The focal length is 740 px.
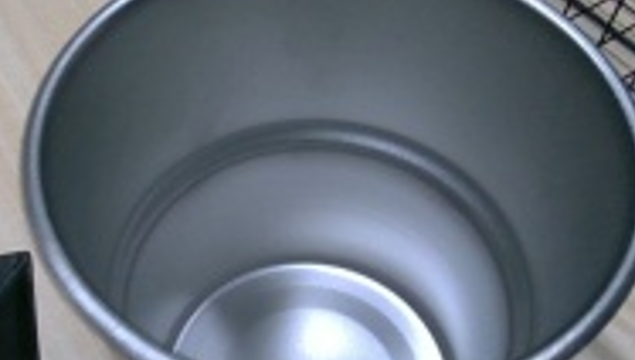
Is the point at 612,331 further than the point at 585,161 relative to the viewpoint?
Yes

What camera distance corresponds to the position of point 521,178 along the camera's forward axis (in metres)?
0.125

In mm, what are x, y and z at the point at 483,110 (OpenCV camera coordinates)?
(28, -12, 128)

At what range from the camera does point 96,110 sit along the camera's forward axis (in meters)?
0.108

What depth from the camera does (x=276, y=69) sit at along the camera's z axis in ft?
0.440

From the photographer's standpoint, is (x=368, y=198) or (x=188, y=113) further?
(x=368, y=198)

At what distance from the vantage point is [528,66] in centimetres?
11.7

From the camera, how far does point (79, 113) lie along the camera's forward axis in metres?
0.104

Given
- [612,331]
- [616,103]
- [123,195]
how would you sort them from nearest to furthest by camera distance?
[616,103] → [123,195] → [612,331]

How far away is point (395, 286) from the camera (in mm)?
159

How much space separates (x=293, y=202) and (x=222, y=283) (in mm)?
25

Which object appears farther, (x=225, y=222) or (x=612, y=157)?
(x=225, y=222)

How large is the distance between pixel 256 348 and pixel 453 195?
5.3 cm

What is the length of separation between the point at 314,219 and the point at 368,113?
0.092 ft

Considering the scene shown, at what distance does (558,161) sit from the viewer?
0.115 meters

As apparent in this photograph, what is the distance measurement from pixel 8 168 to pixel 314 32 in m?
0.105

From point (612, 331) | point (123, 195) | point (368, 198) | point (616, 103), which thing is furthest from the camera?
point (612, 331)

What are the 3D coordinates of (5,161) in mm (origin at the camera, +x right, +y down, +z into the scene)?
(-84, -5, 194)

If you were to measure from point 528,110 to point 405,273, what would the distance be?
0.162 feet

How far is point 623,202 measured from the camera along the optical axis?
9.6 cm

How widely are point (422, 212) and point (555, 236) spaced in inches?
1.40

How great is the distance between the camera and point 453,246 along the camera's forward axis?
14.5 centimetres

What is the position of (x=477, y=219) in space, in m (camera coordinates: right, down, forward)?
(0.029, 0.007, 0.139)
